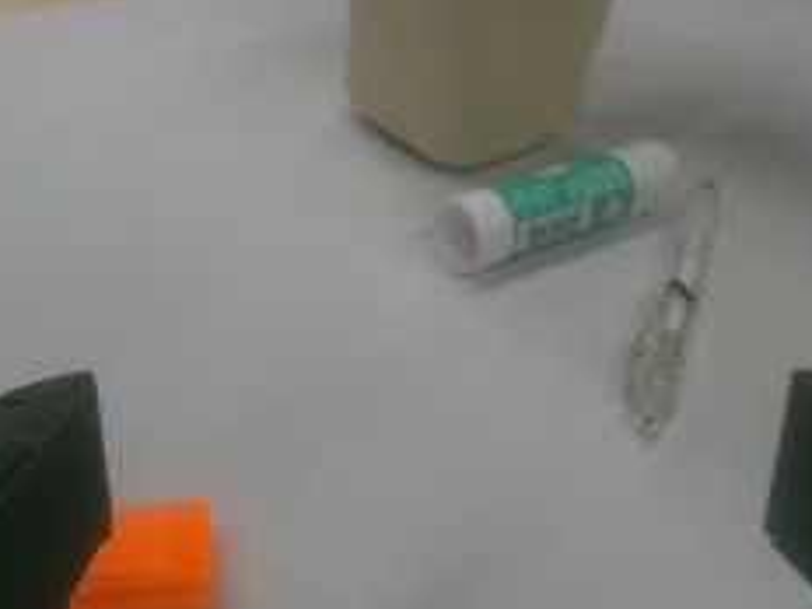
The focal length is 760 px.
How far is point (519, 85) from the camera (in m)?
0.281
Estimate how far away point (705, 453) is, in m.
0.208
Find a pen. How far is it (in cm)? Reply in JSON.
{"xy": [656, 362], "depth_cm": 22.3}
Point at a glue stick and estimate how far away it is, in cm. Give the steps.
Pixel: (561, 204)
Edge pixels: (547, 174), (568, 241)
Size in pixels = √((568 - 547)² + (241 - 174)²) = 70 px
Real size ≈ 2.4 cm
Depth = focal length × real size / size in pixels = 760 × 2.4 / 70 = 26.1 cm
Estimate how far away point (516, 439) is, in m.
0.206
